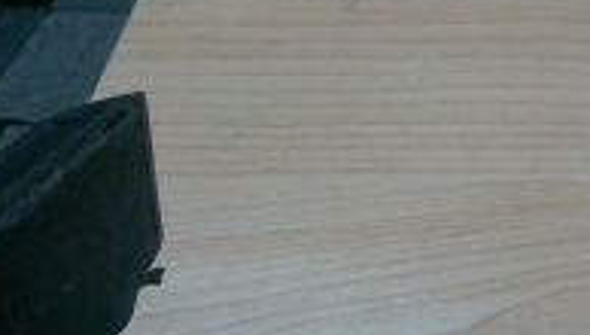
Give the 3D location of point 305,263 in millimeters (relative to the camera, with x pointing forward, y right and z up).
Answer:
(168, 3, -23)

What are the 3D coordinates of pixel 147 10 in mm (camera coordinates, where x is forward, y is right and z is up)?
(260, -55, 60)

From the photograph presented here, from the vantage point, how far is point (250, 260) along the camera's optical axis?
0.559 feet

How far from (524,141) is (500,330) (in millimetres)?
67

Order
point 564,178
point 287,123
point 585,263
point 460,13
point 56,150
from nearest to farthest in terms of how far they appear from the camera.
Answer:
point 56,150 → point 585,263 → point 564,178 → point 287,123 → point 460,13

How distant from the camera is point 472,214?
0.17 meters

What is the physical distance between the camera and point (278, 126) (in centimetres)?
20.6

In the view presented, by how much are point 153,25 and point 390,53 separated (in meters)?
0.09

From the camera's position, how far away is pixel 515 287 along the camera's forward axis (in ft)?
0.52

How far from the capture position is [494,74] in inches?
8.60

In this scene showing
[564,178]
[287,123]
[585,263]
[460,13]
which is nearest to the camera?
[585,263]

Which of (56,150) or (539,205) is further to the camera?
(539,205)

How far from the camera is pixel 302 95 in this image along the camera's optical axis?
216 millimetres

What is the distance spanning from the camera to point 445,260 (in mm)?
165

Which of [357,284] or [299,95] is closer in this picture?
[357,284]

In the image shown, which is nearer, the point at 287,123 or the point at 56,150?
the point at 56,150

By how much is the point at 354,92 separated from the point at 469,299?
84 millimetres

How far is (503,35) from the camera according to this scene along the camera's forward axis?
235mm

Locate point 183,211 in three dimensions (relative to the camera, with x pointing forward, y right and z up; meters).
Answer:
(0.184, -0.028, -0.011)

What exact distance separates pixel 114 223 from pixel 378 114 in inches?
5.35

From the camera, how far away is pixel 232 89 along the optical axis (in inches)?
8.66

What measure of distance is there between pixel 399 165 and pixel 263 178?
0.04m

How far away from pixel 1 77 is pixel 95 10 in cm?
22.3
